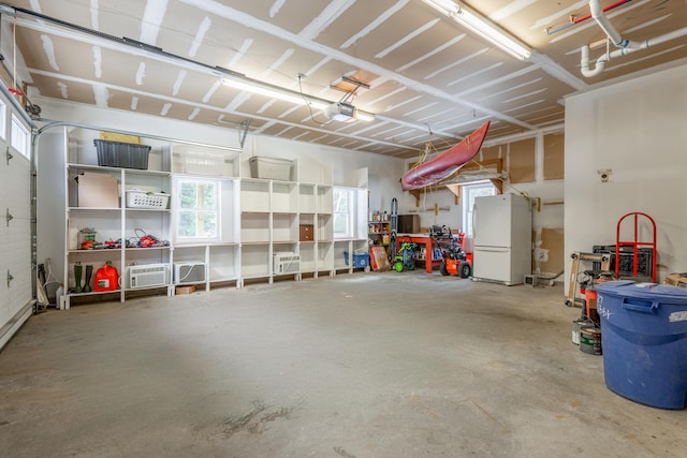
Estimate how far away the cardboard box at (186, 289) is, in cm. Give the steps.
Edge pixels: (174, 290), (195, 288)
Actual size ≈ 35.7 cm
Apparent size = √((195 - 174)² + (290 - 288)²) = 21 px
Focal length ≈ 320 px
Distance = focal length · actual size / apparent size = 320 · 35.7 / 21 = 544.0 cm
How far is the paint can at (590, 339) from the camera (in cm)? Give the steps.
Edge pixels: (590, 327), (590, 354)
Actual size ≈ 23.8 cm
Apparent size = 354 - 327 = 27 px
Distance = focal length · actual size / apparent size = 320 · 23.8 / 27 = 282.1 cm
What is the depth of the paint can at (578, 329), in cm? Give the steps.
Edge pixels: (578, 318), (578, 345)
Actual size ≈ 25.6 cm
Apparent size = 345 - 318 = 27 px
Distance = focal length · actual size / apparent size = 320 · 25.6 / 27 = 303.4 cm
